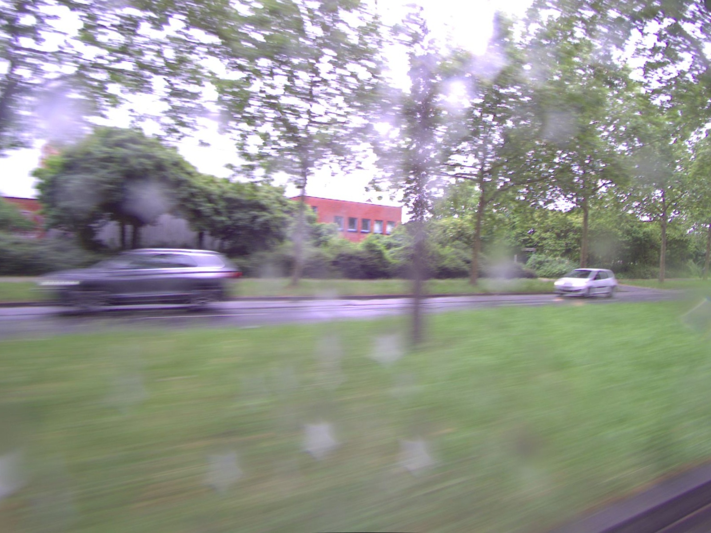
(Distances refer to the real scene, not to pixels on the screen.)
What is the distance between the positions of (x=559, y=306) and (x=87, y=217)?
20.7 m

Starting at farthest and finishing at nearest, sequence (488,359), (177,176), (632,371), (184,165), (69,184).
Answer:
(184,165)
(177,176)
(69,184)
(488,359)
(632,371)

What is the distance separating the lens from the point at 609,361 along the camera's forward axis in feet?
16.3

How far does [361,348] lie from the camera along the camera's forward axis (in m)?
5.90

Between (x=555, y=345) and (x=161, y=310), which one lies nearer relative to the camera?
(x=555, y=345)

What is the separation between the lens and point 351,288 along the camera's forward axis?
1901cm

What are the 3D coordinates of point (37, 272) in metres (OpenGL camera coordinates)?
(-13.88, -0.23, -19.60)

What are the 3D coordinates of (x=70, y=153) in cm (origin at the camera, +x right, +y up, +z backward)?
(-1180, 451, -1862)

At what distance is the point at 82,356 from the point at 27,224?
76.2 feet

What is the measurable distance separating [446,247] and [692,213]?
105 ft

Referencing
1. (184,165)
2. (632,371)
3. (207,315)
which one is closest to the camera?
(632,371)

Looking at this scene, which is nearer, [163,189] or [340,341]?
[340,341]

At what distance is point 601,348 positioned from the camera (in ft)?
16.5

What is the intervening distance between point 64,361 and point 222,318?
5.61 m

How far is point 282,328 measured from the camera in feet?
24.2

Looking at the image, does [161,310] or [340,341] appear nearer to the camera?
[340,341]

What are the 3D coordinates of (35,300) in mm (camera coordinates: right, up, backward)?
(-9308, -948, -13062)

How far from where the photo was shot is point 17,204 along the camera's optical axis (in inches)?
1006

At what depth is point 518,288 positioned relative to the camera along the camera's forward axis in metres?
23.2

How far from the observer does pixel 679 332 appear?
6557mm

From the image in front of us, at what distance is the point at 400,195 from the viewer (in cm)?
2886

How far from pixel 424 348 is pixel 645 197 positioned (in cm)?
3878

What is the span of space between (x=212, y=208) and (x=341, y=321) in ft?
62.6
